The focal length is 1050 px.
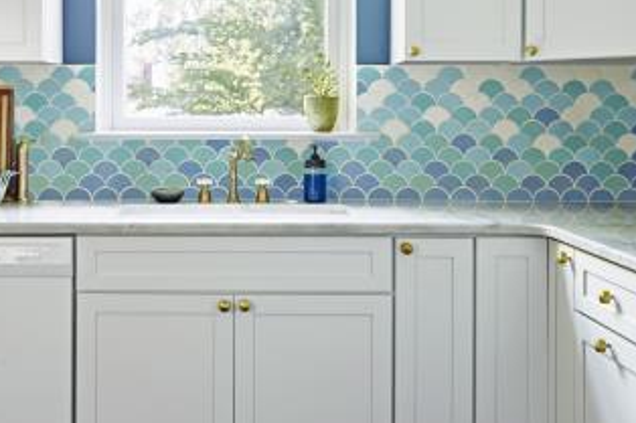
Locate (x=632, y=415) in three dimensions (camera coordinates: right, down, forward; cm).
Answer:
(69, 45, 244)

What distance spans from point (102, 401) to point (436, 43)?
4.79ft

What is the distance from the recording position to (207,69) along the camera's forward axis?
3638mm

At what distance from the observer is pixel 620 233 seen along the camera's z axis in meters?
2.80

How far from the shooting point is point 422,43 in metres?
3.25

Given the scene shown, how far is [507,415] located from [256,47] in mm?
1484

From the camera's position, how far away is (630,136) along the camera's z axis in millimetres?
3634

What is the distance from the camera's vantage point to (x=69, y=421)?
9.66 ft

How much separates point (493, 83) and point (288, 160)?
2.41ft

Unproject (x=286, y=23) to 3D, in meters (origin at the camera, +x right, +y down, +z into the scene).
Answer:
(-0.11, -0.66, 3.65)

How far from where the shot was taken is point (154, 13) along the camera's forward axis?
361 centimetres

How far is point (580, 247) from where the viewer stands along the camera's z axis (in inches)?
108

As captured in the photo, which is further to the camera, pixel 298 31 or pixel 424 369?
pixel 298 31

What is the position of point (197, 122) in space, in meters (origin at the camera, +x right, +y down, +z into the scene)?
(-0.42, -0.31, 3.63)

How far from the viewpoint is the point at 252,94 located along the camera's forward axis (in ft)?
12.0

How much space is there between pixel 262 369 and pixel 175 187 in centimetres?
83

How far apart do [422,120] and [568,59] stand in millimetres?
579

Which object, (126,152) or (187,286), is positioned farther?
(126,152)

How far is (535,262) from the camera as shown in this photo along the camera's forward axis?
3.02 meters

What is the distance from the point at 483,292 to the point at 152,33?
1462 millimetres

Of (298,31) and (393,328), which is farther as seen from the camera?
(298,31)
